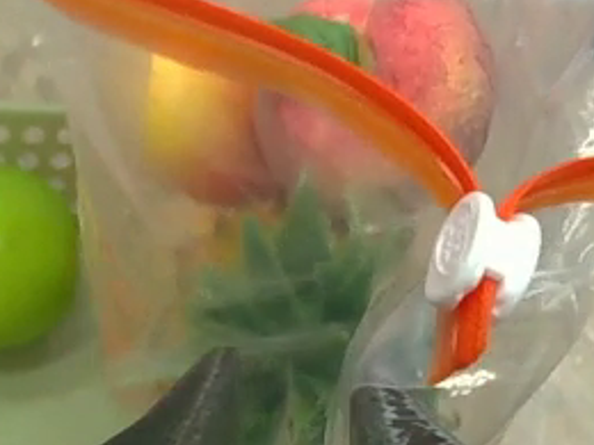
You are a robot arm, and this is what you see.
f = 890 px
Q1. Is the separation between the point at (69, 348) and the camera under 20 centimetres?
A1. Nope.

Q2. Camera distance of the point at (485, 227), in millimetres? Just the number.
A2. 127

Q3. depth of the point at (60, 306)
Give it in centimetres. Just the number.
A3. 36.9

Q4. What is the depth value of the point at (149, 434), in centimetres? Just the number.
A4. 10.5

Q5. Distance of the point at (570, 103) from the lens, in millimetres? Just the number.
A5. 167

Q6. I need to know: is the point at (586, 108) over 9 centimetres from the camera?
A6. Yep.

